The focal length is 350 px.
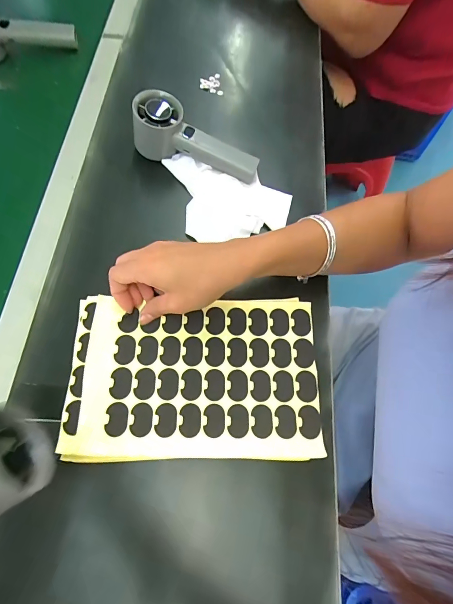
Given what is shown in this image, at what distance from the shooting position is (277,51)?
54.7cm

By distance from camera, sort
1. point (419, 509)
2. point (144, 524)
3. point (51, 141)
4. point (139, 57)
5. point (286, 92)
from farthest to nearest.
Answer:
point (286, 92), point (139, 57), point (51, 141), point (144, 524), point (419, 509)

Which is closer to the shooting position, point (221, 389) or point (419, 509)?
point (419, 509)

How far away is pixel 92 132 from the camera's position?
44.2 centimetres

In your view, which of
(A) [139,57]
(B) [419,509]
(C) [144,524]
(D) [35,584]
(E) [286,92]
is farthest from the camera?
(E) [286,92]

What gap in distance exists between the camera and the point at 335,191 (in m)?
1.288

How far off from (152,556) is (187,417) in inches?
5.13

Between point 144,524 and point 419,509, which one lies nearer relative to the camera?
point 419,509

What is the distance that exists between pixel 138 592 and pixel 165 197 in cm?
39.4

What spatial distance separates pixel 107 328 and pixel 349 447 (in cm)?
28.2

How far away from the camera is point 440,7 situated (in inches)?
22.79

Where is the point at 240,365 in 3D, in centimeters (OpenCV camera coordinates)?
(1.3, 6.2, 34.0)

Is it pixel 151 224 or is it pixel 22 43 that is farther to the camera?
pixel 22 43

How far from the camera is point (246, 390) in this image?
1.090 ft

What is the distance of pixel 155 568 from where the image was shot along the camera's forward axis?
12.31 inches

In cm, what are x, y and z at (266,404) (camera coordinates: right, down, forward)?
(3.8, 9.7, 32.8)

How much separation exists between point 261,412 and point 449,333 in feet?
0.576

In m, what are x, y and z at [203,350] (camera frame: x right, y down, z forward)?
(-0.023, 0.048, 0.344)

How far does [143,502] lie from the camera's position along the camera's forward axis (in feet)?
1.104

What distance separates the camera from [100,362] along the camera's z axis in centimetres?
33.1

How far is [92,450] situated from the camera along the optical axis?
300mm

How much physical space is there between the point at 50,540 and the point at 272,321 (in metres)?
0.276
